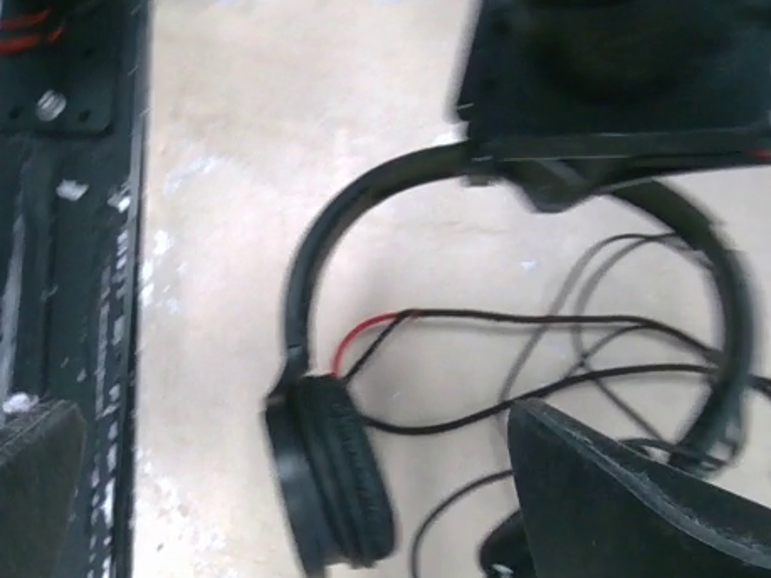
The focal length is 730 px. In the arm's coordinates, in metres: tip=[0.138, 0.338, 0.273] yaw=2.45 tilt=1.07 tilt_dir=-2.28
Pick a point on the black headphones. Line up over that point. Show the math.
Black headphones: at (326, 462)
Going straight down, the gripper lands at: (290, 434)
Gap right in the image ≈ 0.011 m
Gap up in the image ≈ -0.009 m
Image right, in the arm's axes = (cos(yaw), sin(yaw)) = (cos(2.45), sin(2.45)) = (-0.770, 0.638)
Image up, in the arm's axes = (-sin(yaw), cos(yaw)) = (-0.638, -0.770)
Move = gap right × image right + gap up × image up = 0.011 × (-0.770, 0.638) + (-0.009) × (-0.638, -0.770) = (-0.003, 0.014) m
Goal = tip + move = (0.138, 0.338) + (-0.003, 0.014) = (0.135, 0.352) m
Distance to move = √((-0.003)² + 0.014²) = 0.014 m
Already lined up (within 0.02 m)? 0.014 < 0.02, so yes
